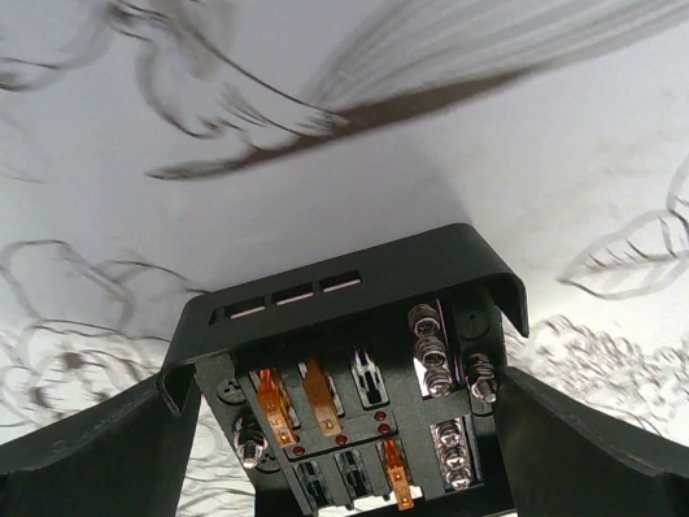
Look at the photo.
1. What is the fingertip distance to the fuse box at column 365, row 429? Roughly is fine.
Approximately 2 centimetres
